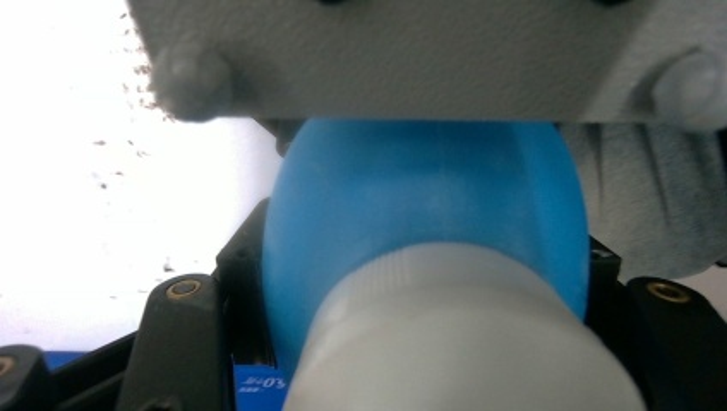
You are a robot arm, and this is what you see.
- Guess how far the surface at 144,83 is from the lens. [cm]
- ~24 cm
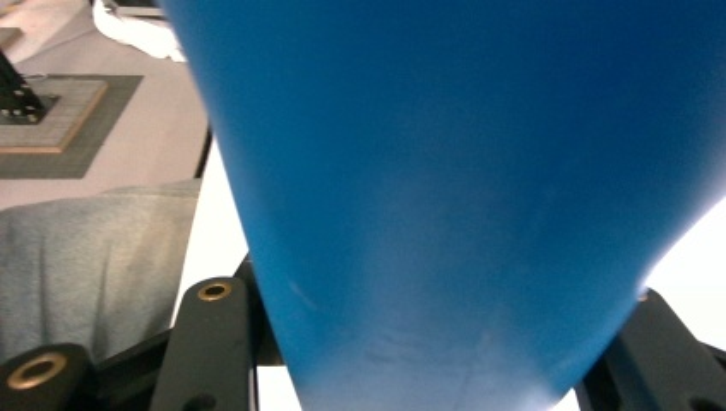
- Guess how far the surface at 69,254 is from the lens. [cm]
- ~34 cm
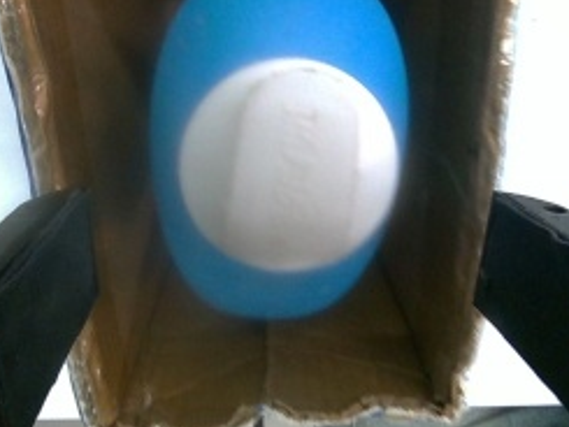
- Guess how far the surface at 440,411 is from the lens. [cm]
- ~13 cm
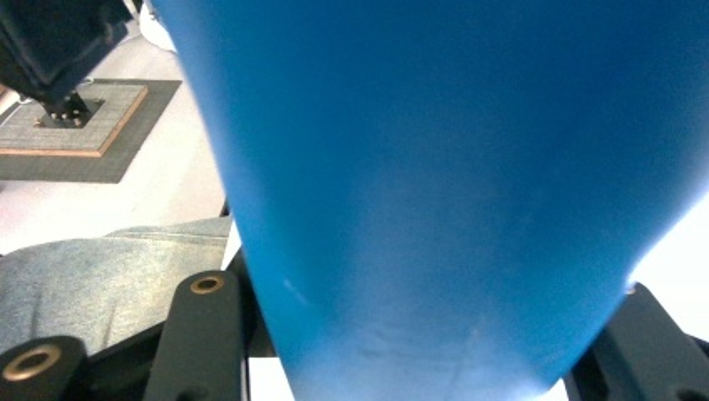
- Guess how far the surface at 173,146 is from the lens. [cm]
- ~124 cm
